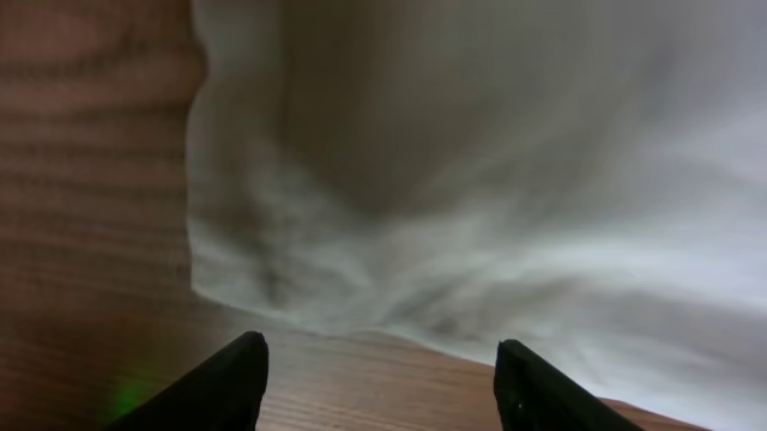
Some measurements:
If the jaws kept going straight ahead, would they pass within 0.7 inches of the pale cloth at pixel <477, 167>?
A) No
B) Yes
A)
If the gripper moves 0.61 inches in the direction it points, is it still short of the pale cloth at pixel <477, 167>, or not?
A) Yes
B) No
A)
